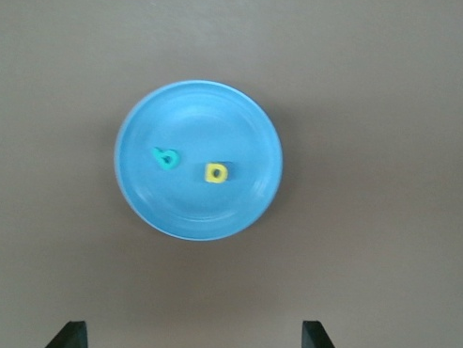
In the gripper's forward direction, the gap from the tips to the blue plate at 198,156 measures 12 inches.
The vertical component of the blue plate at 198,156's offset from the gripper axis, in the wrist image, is 3 inches up.
